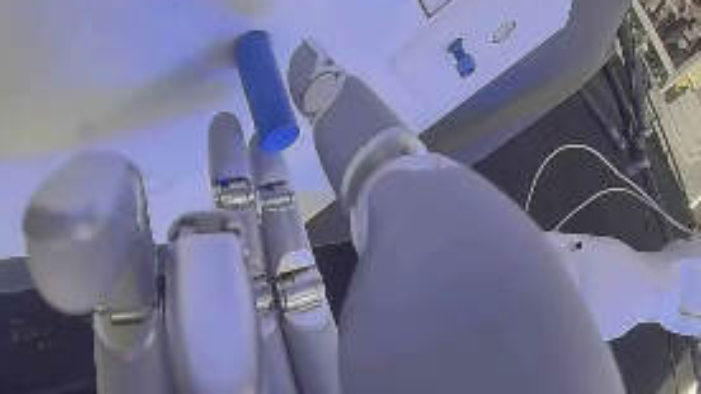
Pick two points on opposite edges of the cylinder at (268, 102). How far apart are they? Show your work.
Physical size: about 4.2 cm
Endpoints: (249, 34), (282, 149)
Size in the image = sqrt((282 - 249)^2 + (149 - 34)^2) = 120 px
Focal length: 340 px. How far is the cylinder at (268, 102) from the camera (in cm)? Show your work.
Distance = focal length * physical size / size in the image = 340 * 4.2 / 120 = 11.9 cm
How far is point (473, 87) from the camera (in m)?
0.321
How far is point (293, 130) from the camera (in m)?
0.122
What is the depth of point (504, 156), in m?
0.720
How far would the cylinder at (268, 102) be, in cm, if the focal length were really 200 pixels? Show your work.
Distance = focal length * physical size / size in the image = 200 * 4.2 / 120 = 7.0 cm
